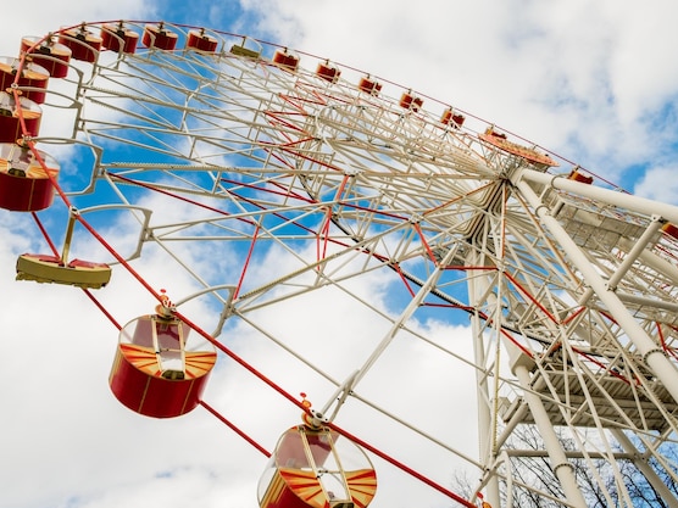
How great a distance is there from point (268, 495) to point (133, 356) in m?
2.08

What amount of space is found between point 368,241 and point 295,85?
7.76m

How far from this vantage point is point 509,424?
10.6m

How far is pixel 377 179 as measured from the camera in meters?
13.2

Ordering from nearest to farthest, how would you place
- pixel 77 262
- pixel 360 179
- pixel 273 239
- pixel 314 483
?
pixel 314 483
pixel 77 262
pixel 273 239
pixel 360 179

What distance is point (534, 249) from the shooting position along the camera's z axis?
12.5 m

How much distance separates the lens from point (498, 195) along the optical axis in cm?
1354

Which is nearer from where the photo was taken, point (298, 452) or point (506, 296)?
point (298, 452)

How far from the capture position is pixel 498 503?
30.1 ft

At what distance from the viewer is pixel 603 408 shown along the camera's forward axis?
11175 millimetres

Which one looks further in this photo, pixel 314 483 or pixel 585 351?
pixel 585 351

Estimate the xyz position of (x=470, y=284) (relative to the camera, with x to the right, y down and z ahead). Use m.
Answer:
(2.89, 0.67, 13.97)

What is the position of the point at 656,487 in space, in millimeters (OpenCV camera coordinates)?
(5644, 4161, 11326)

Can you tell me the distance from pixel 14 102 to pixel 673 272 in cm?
1103

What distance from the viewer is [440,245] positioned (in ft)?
46.0

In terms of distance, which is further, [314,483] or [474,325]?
[474,325]

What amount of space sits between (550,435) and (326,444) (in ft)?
13.7

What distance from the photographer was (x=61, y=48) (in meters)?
14.4

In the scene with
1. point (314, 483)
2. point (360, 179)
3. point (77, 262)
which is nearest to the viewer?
point (314, 483)

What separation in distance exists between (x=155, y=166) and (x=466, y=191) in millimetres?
7925

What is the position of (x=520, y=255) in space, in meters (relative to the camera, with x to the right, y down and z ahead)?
(4.38, 0.03, 15.33)

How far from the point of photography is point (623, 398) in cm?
1096

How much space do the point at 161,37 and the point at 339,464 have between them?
1409 centimetres
